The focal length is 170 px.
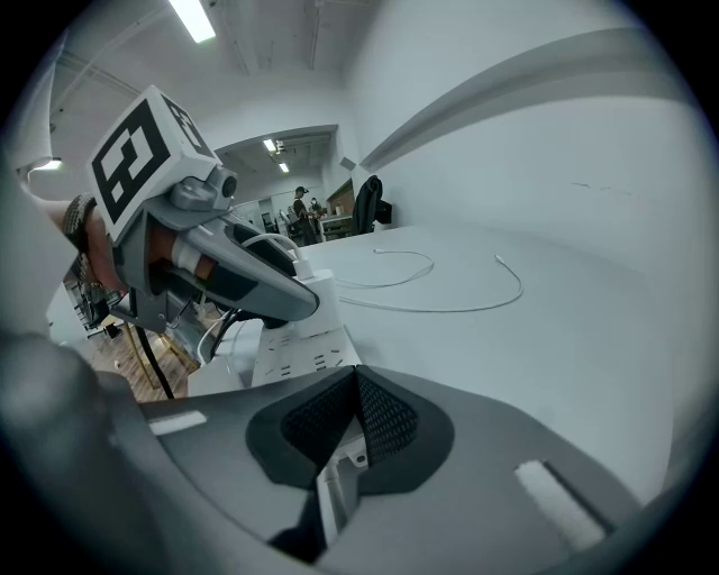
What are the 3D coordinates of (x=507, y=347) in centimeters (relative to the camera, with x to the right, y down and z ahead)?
(15.1, 6.5, 13.4)

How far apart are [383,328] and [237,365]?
0.590 ft

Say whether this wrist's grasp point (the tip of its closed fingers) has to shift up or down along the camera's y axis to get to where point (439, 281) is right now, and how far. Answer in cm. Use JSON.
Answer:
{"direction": "up", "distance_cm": 5.8}

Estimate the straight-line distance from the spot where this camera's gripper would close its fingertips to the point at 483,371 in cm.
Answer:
12.0

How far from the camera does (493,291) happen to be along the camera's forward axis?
22.8 centimetres

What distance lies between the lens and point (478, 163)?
0.732 m

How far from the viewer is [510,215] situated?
65.5 cm

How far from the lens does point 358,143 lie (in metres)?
1.924

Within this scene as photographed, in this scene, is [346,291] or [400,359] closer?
[400,359]

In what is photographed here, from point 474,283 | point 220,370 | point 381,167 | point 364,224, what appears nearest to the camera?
point 220,370

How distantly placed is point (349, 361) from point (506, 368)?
14.2 cm

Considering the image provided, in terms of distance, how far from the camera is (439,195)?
113.3 centimetres

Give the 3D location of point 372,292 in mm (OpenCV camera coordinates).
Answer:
(22, 14, 284)

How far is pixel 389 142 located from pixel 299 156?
14.614 feet

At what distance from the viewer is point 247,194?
4437 millimetres

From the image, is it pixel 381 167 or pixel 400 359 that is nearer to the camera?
pixel 400 359

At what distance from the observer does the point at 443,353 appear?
0.149 m

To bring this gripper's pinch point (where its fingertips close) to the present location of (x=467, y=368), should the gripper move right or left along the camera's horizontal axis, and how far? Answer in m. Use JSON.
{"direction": "right", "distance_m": 0.104}

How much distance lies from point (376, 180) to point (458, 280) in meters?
1.639

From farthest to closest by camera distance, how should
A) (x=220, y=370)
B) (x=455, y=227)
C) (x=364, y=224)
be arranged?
(x=364, y=224)
(x=455, y=227)
(x=220, y=370)

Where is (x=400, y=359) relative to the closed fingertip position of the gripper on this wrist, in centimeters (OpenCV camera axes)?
(4.7, 2.0, 4.5)

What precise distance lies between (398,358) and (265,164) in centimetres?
626.2

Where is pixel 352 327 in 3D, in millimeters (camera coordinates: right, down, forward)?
(-9, 54, 206)

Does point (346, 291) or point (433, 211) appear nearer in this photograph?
point (346, 291)

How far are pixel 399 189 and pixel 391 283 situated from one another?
5.713 feet

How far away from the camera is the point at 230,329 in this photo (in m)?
0.228

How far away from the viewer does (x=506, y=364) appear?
118mm
